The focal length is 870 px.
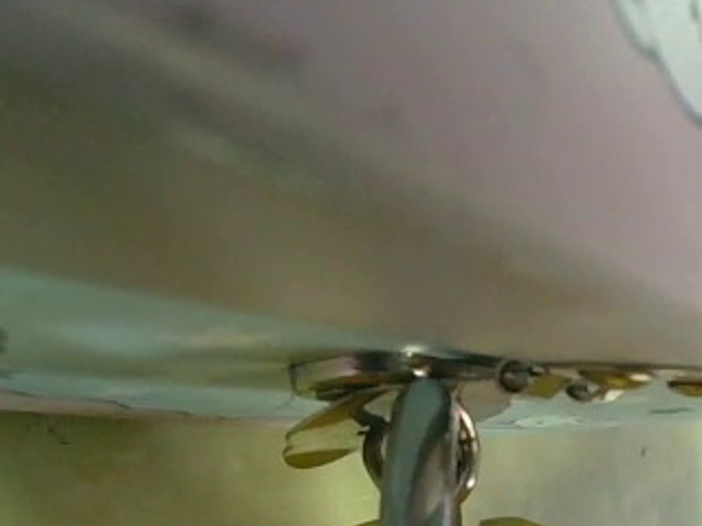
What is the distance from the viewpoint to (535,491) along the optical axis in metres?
0.19

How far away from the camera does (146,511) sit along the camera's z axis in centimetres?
10.7

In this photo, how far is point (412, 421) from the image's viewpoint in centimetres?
7.1

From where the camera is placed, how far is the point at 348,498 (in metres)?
0.14

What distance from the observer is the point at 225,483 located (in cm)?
11.8

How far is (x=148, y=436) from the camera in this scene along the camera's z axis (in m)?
0.11

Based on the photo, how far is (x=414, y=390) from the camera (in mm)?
73

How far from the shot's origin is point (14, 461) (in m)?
0.10

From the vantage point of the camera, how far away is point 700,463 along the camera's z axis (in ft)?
0.95
